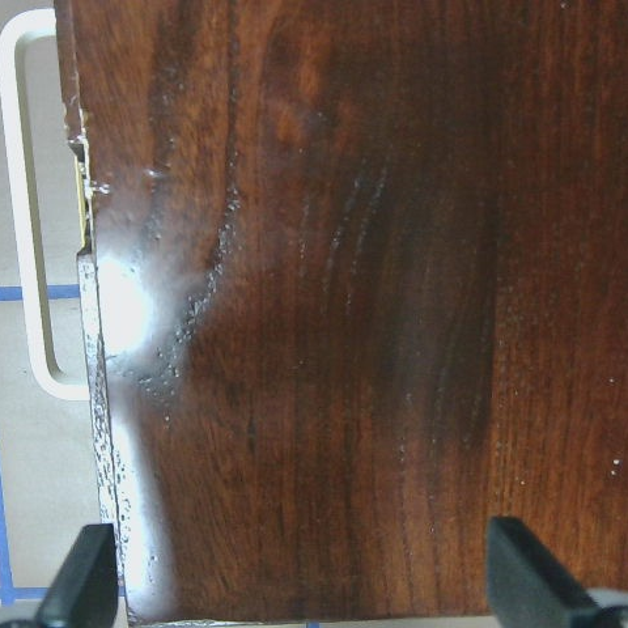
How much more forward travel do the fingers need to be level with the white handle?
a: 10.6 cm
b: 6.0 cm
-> a
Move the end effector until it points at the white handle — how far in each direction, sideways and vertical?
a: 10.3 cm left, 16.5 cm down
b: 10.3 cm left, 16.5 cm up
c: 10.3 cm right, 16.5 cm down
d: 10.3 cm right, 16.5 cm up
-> b
